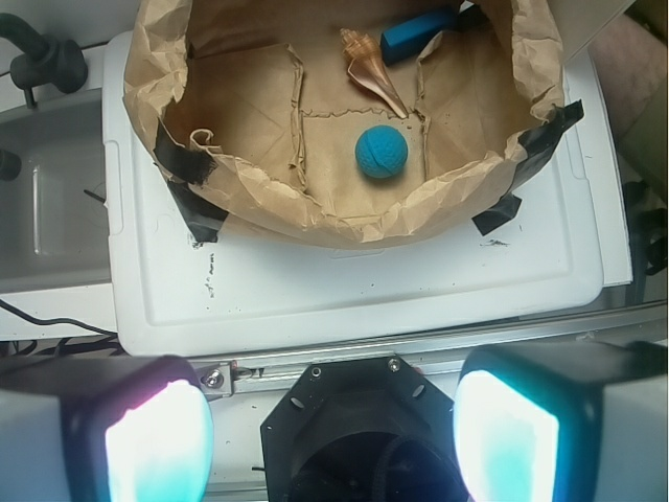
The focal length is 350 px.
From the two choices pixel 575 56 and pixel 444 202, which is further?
pixel 575 56

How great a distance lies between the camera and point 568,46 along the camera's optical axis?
0.27 metres

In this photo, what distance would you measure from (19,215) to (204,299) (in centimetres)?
20.4

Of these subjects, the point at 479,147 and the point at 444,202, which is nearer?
the point at 444,202

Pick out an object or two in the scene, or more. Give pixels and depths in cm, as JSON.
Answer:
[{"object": "shell", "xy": [367, 69], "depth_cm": 27.6}]

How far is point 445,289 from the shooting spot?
274 mm

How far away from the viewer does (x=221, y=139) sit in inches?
11.41

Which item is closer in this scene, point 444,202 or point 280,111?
point 444,202

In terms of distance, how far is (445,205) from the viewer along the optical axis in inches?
6.58

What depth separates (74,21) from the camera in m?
0.28

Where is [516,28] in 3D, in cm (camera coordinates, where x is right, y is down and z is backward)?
(11.6, -13.2, -18.6)

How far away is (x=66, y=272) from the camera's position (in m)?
0.29

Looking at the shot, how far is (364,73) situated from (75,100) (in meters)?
0.27

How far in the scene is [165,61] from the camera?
0.18 metres

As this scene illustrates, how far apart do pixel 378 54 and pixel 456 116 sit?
0.270 feet

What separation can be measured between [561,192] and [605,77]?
13.0cm

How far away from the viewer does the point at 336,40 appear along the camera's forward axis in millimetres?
293

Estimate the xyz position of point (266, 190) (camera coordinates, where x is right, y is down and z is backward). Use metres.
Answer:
(-0.024, -0.031, -0.162)
